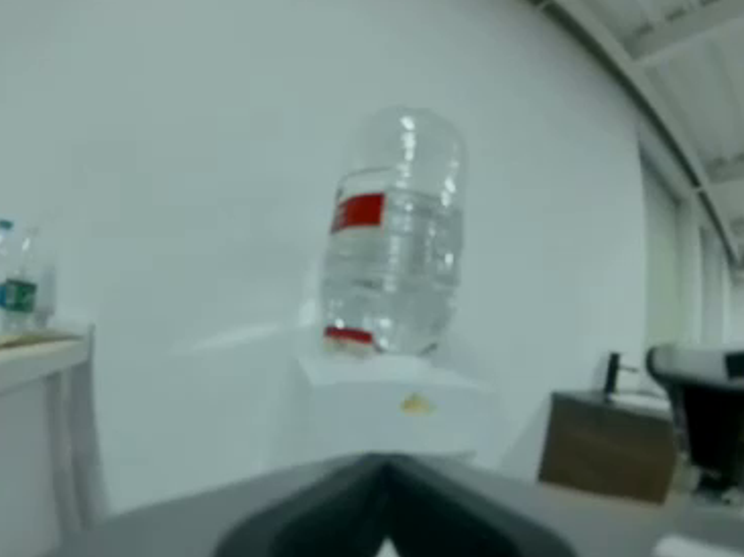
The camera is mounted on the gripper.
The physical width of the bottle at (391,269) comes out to 8.4 inches.
